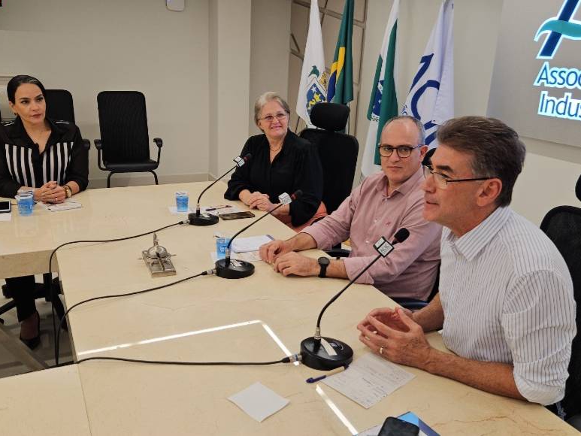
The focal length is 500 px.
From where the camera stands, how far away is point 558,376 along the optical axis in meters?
1.11

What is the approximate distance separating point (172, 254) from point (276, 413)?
100cm

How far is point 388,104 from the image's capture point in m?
3.93

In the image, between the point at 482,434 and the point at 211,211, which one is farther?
the point at 211,211

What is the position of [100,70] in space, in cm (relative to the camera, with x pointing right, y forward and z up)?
(-200, 521, 155)

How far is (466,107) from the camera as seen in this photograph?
140 inches

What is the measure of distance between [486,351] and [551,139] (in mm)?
2144

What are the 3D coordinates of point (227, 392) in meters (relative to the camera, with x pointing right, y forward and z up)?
(-0.14, 1.14, -0.40)

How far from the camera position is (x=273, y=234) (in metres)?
2.26

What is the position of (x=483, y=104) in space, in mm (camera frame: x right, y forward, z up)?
(1300, 3420, 762)

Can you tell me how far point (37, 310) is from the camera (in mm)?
2829

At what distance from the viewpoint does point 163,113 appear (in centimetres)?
563

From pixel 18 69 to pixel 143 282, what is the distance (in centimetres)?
422

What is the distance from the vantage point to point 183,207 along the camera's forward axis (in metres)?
2.52

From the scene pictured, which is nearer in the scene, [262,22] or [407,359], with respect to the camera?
[407,359]

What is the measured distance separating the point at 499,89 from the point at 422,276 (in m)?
1.82

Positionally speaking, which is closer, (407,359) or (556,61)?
(407,359)

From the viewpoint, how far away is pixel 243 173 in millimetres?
2950

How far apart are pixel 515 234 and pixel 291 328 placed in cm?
64

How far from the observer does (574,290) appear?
1.53 m

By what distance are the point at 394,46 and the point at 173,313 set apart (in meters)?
3.10

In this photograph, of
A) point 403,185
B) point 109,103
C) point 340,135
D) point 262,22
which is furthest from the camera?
point 262,22

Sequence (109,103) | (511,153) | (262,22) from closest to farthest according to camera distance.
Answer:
(511,153) < (109,103) < (262,22)
